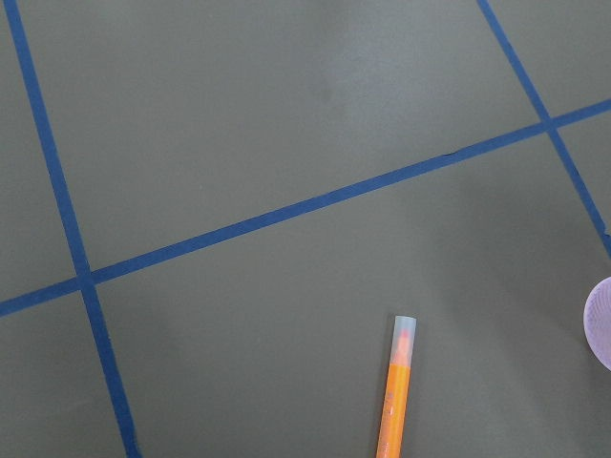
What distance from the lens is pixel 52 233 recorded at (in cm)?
33.2

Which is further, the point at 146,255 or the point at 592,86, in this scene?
the point at 592,86

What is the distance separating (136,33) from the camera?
373mm

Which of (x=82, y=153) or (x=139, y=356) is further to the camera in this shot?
(x=82, y=153)

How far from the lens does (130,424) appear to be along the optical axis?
30.9cm

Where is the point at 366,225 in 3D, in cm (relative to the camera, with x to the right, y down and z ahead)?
(4.9, -0.4, 35.6)

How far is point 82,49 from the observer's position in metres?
0.366

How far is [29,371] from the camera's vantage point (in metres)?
0.310

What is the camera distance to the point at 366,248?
1.156 ft

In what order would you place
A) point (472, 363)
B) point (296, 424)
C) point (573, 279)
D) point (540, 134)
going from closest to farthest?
point (296, 424) → point (472, 363) → point (573, 279) → point (540, 134)

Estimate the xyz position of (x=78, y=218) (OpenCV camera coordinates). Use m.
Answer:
(-0.172, -0.010, 0.336)

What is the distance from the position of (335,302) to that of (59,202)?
0.224 m

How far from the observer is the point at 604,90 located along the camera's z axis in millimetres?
406

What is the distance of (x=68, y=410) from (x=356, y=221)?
9.84 inches

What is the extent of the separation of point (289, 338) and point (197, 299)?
2.96 inches

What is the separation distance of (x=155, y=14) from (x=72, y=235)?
0.200 metres

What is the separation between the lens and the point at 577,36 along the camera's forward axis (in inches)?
16.38

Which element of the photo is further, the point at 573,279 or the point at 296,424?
the point at 573,279

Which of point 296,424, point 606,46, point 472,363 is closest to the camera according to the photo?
point 296,424

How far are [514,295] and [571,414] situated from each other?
0.098 m

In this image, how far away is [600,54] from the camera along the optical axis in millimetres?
414

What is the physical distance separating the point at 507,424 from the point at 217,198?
28.0 centimetres

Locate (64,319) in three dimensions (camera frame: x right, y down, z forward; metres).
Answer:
(-0.174, 0.064, 0.320)
